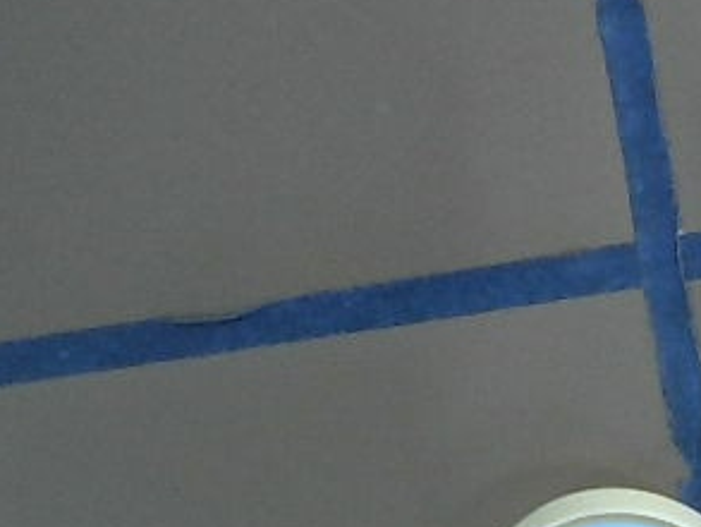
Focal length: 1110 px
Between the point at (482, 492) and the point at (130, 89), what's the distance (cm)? 12.0 cm
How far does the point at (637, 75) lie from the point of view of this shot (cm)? 23.4 cm
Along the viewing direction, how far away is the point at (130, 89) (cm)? 25.5 cm
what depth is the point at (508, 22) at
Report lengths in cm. 23.8 cm
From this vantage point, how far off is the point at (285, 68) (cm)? 24.8 cm
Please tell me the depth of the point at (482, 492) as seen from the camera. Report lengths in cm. 24.8 cm
